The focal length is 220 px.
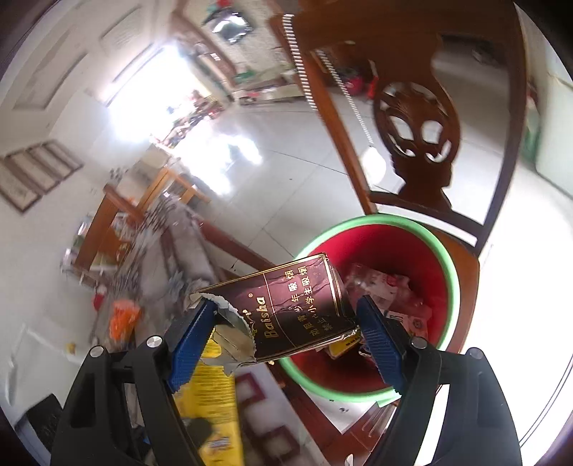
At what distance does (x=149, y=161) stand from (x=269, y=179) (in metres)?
2.243

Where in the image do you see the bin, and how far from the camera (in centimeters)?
(452, 272), 19.1 centimeters

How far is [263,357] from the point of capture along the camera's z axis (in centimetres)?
9.6

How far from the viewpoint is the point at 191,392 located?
111 mm

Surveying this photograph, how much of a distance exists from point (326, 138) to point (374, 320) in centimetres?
171.6

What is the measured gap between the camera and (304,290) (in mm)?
111

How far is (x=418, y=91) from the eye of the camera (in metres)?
0.233

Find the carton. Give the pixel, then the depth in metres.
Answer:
(215,394), 0.119 metres

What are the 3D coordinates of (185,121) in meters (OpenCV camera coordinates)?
(-2.350, -2.787, 4.175)

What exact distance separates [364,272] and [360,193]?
267 mm

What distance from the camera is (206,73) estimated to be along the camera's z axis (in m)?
3.503

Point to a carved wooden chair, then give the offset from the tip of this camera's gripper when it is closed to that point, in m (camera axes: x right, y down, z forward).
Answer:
(415, 143), offset (0.233, -0.213, 0.191)

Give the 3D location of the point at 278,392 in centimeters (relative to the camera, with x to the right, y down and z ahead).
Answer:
(-0.9, 16.3, 20.0)

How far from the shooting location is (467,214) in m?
0.773

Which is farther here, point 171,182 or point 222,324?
point 171,182

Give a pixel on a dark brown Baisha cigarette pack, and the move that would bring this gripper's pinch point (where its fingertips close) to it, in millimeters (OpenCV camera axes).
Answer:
(294,305), offset (3, -5, -22)

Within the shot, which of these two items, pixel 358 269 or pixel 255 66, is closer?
pixel 358 269

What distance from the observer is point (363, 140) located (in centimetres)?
133.4

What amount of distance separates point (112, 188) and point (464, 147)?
174.9 centimetres

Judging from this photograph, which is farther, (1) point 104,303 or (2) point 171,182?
(2) point 171,182

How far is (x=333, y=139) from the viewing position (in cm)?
43.2
